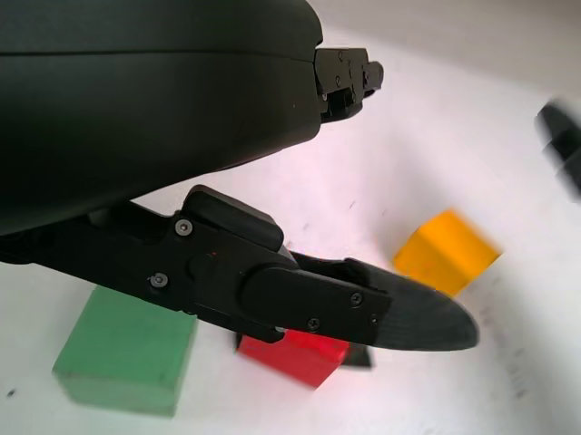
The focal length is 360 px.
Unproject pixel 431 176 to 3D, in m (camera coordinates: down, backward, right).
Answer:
(-0.045, -0.420, 0.168)

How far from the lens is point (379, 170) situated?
38.8 cm

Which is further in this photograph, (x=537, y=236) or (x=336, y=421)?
(x=537, y=236)

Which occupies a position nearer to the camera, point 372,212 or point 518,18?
point 372,212

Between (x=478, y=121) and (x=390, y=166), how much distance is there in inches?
9.95

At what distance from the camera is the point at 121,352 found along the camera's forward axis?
14.6cm

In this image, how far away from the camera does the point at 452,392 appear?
0.248 metres

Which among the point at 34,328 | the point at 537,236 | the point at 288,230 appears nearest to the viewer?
the point at 34,328

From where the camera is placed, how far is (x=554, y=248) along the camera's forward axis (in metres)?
0.413

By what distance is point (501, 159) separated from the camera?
0.506 meters

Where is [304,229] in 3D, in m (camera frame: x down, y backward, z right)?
(0.013, -0.299, 0.012)

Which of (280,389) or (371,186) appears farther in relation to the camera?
(371,186)

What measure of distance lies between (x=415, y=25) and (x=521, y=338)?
47.0 centimetres

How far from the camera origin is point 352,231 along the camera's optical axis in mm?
317

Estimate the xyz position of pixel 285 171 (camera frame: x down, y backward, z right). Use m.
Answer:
(-0.040, -0.337, -0.004)

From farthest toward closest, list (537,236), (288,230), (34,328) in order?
1. (537,236)
2. (288,230)
3. (34,328)

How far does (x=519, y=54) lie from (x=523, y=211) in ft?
1.032

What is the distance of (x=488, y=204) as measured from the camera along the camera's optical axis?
426mm

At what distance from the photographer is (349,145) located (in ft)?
1.305

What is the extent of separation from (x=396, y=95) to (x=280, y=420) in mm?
453

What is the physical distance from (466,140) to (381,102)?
13.6 cm

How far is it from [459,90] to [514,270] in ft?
1.184

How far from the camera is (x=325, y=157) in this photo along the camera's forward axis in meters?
0.371
